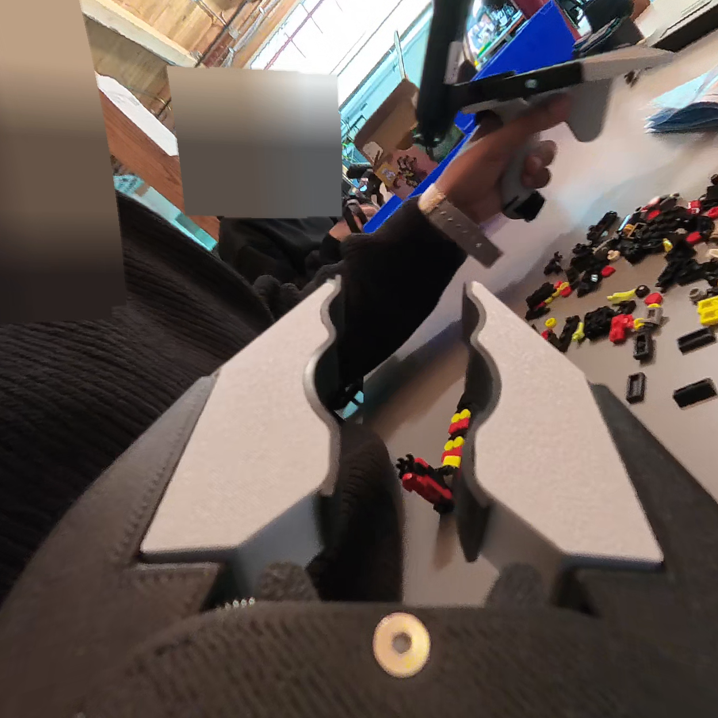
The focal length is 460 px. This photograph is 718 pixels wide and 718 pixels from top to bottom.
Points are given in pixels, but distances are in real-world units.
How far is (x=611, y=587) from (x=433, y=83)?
39.5 cm

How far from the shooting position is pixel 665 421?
197 mm

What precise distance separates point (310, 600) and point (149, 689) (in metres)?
0.02

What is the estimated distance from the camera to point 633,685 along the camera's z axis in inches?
1.85

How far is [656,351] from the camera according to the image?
0.23 meters

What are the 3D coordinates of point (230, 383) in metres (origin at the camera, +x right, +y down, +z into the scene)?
(-0.025, 0.004, 0.096)

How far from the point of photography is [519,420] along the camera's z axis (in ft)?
0.27

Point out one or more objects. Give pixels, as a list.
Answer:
- small partly built lego assembly (435, 465)

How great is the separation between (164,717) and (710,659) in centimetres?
5.8

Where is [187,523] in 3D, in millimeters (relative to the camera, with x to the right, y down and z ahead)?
(-24, 23, 71)

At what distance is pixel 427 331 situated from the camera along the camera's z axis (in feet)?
1.72

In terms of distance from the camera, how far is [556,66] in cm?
30.7

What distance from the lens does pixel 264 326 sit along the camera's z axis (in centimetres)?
43.9

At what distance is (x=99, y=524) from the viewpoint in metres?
0.07
